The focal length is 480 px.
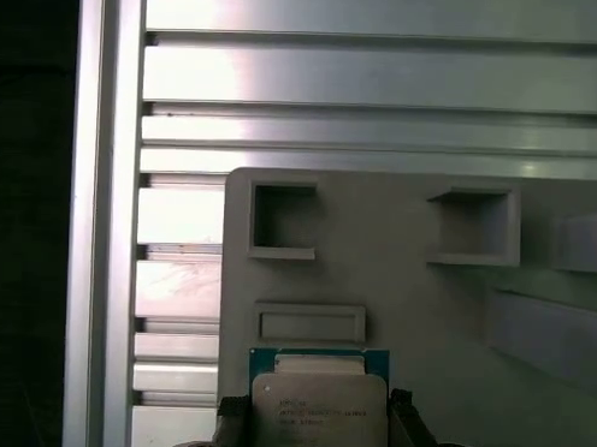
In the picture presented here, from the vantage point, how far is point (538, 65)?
0.884ft

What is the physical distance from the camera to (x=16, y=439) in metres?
1.072

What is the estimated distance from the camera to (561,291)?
25.8cm

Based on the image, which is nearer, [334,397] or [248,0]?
[334,397]

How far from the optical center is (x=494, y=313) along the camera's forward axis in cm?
25.1

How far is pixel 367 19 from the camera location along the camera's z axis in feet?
0.881

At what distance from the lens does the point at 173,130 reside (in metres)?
0.265

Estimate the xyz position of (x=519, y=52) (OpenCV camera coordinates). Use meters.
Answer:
(0.124, -0.096, 0.270)

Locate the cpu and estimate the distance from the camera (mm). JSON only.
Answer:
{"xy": [317, 434], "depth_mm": 148}

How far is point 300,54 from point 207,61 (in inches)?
2.04

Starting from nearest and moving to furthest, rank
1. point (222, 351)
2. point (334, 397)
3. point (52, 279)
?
point (334, 397) < point (222, 351) < point (52, 279)

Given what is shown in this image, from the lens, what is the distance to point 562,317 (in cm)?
18.8

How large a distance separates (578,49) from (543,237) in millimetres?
109

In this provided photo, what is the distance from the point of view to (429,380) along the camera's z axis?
25.4 cm

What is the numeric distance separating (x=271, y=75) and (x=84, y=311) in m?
0.167

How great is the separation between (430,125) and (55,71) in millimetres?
1096

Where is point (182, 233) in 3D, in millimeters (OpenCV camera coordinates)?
(-64, 6, 262)

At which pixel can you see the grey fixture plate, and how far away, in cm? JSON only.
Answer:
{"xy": [449, 319], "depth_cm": 25.5}

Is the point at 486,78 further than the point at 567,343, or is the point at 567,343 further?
the point at 486,78
